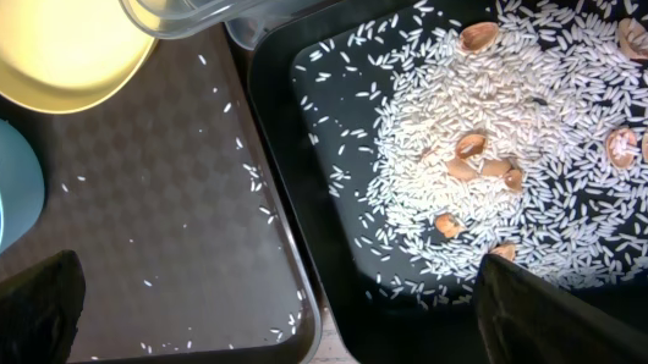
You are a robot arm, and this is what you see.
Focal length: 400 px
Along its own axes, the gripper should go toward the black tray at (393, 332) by 6.8 cm right and 12.2 cm down.
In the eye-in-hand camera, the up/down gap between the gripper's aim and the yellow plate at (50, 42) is 2.2 cm up.
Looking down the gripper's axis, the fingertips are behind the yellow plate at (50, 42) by 19.8 cm.
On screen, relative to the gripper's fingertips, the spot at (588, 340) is lower.
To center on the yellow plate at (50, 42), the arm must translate left.
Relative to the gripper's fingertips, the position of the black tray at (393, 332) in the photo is lower.
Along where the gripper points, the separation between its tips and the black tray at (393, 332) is 8.9 cm.
